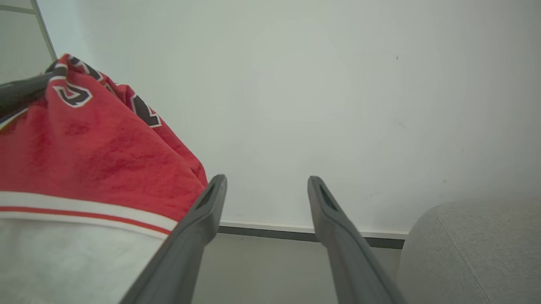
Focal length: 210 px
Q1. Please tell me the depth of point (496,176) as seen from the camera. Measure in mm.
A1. About 523 mm.

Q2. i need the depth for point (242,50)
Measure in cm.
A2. About 57.6 cm.

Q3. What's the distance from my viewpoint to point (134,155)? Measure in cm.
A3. About 16.3 cm.

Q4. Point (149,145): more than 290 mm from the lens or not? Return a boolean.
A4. False

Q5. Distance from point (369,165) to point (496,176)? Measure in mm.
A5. About 325 mm.

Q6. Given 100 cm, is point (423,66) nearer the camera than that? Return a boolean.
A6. True

